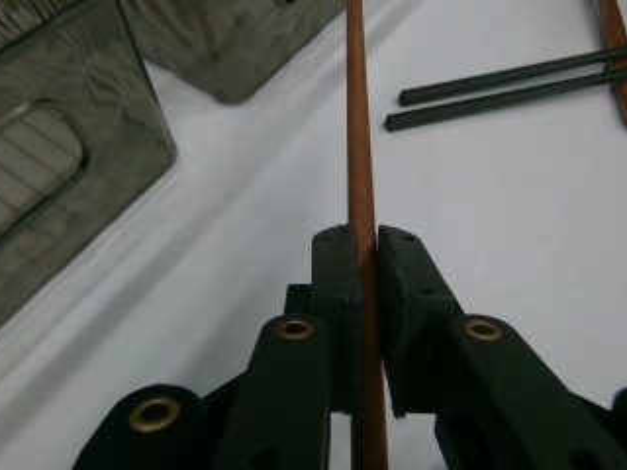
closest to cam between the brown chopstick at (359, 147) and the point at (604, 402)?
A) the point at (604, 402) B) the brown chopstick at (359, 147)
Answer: B
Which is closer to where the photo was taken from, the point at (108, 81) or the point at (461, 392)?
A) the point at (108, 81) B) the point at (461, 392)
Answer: B
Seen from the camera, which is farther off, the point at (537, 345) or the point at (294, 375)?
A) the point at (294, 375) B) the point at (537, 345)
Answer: B
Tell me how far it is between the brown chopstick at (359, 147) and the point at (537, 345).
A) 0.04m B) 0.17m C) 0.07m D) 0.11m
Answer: D
